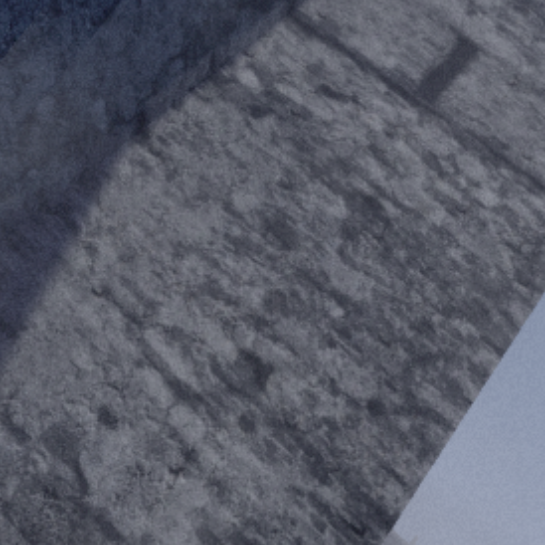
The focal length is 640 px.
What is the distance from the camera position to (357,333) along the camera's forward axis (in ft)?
11.8

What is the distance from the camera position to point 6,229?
342 centimetres

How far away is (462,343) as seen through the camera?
368 centimetres

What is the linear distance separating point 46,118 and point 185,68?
3.67 feet

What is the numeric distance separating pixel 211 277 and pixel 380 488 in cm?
140

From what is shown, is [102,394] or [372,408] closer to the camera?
[102,394]

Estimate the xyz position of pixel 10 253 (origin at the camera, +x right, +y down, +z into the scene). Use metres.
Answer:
(-1.44, -0.11, 3.43)

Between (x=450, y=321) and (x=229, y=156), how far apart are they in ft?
5.41

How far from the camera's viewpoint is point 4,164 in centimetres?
302

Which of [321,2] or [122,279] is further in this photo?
[321,2]

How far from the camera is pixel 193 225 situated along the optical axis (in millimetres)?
3697

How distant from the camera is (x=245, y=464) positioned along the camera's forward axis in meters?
3.19

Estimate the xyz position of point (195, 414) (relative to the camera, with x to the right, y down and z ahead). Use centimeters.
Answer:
(-39, 71, 325)

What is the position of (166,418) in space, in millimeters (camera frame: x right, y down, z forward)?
(-537, 719, 3211)

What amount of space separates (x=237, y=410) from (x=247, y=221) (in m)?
1.11

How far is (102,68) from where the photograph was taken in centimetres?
315

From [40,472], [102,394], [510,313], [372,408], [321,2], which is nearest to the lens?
[40,472]

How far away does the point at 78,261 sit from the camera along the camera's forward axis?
348 cm

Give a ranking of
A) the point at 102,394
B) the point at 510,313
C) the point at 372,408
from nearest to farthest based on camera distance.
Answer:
the point at 102,394, the point at 372,408, the point at 510,313

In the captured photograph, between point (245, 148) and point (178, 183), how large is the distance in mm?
516

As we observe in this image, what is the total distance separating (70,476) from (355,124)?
2746 mm

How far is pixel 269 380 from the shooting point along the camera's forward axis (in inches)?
133

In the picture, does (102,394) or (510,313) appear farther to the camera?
(510,313)
